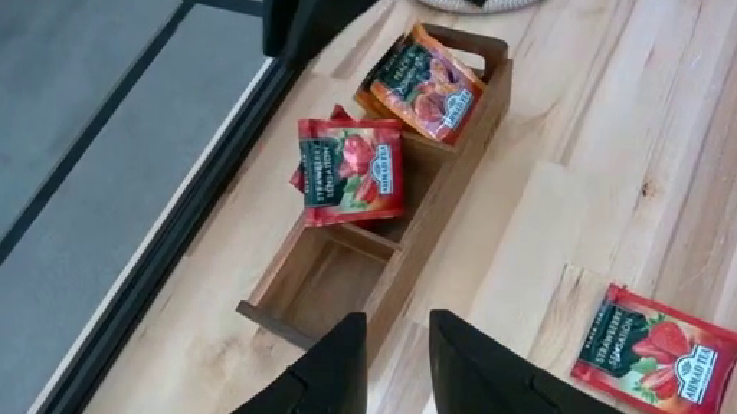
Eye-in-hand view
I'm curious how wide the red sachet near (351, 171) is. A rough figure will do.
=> 71 mm
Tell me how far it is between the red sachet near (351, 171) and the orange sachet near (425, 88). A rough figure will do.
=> 79 mm
